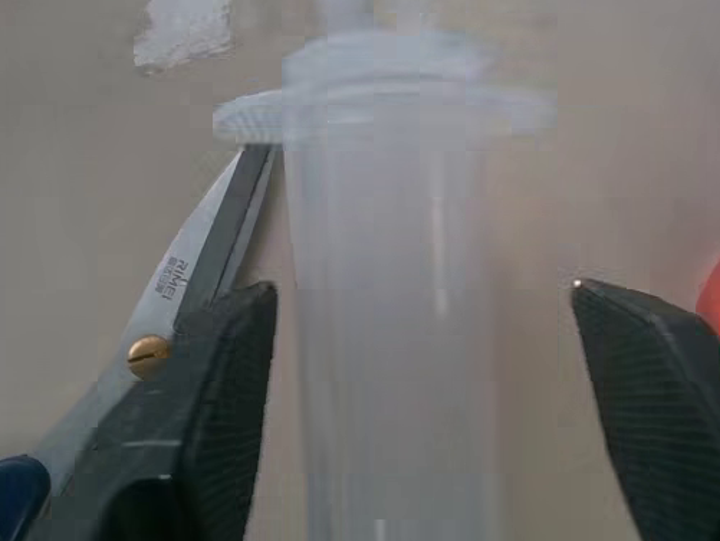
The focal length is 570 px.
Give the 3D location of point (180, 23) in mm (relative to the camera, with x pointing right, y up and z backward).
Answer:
(-50, 69, -160)

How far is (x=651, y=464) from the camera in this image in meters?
0.07

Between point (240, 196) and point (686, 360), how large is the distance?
99 millimetres

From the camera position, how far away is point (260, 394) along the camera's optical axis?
0.09 metres

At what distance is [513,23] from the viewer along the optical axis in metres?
0.16

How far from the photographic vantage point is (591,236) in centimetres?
14.5

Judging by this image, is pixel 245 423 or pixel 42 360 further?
pixel 42 360

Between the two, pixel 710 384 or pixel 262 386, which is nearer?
pixel 710 384

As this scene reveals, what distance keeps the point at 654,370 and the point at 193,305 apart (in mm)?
94

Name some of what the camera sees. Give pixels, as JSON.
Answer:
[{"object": "syringe", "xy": [394, 340]}]

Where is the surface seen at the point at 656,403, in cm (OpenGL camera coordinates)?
(3.7, -1.7, -7.0)

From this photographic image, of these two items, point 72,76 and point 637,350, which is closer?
point 637,350

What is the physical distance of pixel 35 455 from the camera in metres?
0.12

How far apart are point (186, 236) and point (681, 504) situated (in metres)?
0.10

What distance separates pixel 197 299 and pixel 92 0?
101 millimetres

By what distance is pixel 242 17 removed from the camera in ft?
0.52

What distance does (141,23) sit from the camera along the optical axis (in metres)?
0.16

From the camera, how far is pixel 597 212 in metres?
0.15
